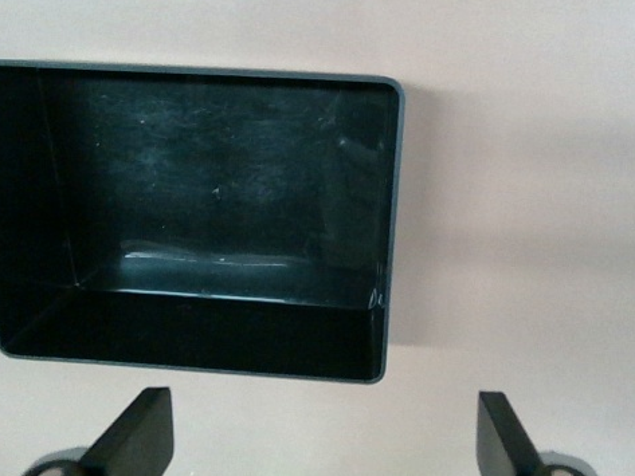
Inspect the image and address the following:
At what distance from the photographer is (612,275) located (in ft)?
1.49

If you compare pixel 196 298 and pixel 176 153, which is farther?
pixel 196 298

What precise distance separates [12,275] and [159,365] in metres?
0.14

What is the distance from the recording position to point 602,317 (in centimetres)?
47.1

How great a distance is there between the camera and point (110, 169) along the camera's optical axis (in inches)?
18.71

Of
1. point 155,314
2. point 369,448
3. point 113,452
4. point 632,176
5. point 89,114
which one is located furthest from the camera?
point 369,448

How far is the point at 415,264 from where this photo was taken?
476mm

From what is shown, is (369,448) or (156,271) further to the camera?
(369,448)

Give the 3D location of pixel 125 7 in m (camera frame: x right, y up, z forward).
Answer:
(-0.153, 0.185, 0.420)

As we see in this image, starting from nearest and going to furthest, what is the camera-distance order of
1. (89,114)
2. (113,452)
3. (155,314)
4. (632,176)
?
1. (113,452)
2. (632,176)
3. (89,114)
4. (155,314)

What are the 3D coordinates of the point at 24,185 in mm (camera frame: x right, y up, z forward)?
(-242, 44, 450)

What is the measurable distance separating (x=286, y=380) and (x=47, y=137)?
0.32 m

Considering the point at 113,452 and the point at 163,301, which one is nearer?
the point at 113,452

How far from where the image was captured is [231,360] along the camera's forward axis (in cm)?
44.2

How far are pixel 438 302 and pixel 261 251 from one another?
173 millimetres

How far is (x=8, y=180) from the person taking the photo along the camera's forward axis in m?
0.43

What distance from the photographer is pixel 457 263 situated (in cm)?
46.9

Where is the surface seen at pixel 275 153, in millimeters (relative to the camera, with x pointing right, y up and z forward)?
(-35, 73, 449)

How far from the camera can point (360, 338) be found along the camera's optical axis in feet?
1.53

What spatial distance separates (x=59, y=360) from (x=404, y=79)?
36.0 centimetres

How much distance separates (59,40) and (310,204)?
24.7 cm

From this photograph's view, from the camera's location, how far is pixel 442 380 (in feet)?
1.72

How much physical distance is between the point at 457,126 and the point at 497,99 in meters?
0.04
